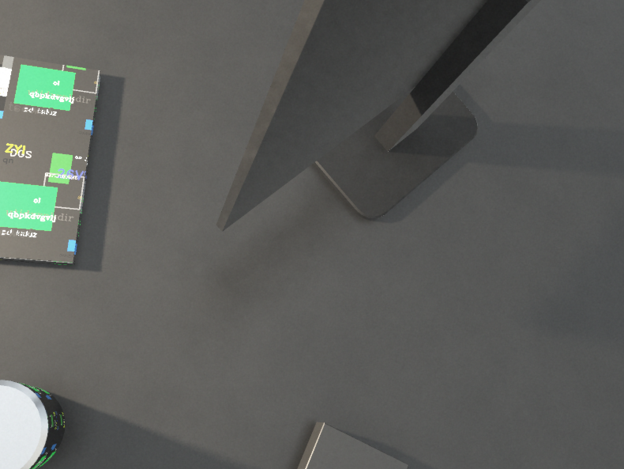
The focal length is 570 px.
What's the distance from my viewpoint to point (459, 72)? 20.8 in.
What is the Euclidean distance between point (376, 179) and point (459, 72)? 6.9 in.
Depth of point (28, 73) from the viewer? 23.1 in.
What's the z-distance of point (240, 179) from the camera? 15.3 in.
